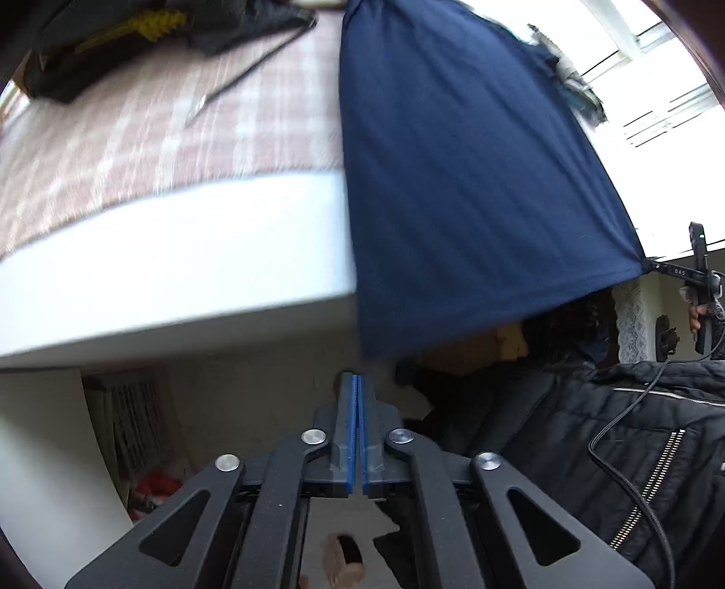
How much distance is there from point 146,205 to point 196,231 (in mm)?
39

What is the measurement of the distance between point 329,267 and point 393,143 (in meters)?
0.095

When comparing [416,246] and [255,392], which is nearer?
[416,246]

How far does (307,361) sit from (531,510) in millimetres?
997

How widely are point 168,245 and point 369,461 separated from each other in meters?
0.137

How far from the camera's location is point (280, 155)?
0.455 ft

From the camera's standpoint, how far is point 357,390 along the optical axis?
0.106 meters

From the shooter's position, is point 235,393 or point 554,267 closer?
point 554,267

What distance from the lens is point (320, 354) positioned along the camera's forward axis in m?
1.021

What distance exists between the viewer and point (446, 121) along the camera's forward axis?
16.8 cm

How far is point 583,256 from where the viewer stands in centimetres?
19.2

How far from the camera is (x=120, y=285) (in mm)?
108

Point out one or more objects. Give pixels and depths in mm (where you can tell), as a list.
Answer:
- black zipped jacket [635, 430]
- navy garment [453, 181]: 168 mm

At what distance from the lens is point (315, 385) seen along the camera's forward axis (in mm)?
996

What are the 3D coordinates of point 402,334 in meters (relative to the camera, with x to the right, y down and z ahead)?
(0.026, 0.017, 0.163)

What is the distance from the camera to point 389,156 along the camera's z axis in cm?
15.8

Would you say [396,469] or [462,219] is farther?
[462,219]

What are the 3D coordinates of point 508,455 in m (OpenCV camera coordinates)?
(0.195, 0.194, 0.285)
